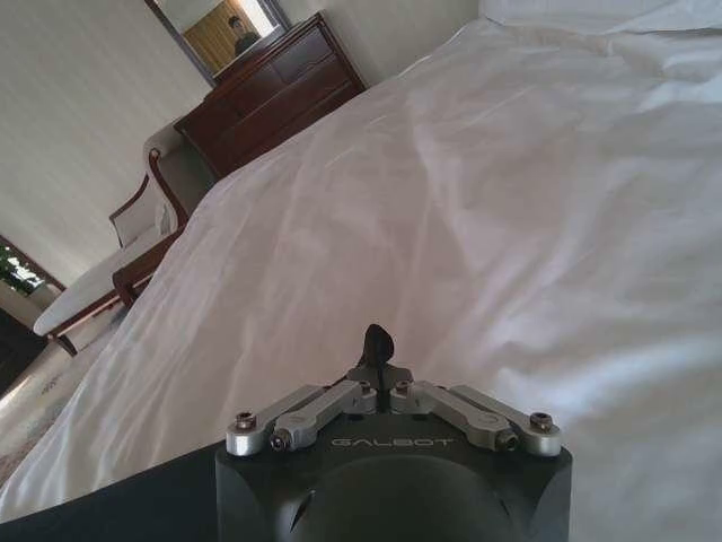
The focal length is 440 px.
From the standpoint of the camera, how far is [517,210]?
15.86 inches

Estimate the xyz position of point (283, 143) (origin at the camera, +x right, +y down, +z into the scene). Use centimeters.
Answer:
(-21.9, -39.8, 133.5)

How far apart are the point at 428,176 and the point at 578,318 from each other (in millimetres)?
327

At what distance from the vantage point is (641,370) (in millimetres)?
247

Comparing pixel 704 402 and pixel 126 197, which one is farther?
pixel 126 197

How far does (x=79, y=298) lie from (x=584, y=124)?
364.9cm

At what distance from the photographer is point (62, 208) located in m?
3.63

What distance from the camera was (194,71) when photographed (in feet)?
10.13

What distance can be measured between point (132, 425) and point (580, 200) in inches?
21.41

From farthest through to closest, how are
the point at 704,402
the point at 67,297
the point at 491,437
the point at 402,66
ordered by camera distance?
1. the point at 67,297
2. the point at 402,66
3. the point at 704,402
4. the point at 491,437

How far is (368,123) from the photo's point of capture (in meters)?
0.95

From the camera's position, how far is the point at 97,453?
0.54 m

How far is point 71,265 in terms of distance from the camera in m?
3.92

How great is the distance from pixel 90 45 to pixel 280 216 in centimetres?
311.5

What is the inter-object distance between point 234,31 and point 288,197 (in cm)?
262.4

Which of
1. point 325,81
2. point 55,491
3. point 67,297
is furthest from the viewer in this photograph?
point 67,297

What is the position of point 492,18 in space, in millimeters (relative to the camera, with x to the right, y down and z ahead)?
(345, -651, 1107)

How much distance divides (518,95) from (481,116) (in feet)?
0.18

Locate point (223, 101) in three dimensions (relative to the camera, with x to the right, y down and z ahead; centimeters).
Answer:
(-83.4, -110.1, 277.0)

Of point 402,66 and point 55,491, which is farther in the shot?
point 402,66

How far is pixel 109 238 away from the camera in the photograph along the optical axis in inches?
149.00

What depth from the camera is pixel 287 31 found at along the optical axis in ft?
9.48
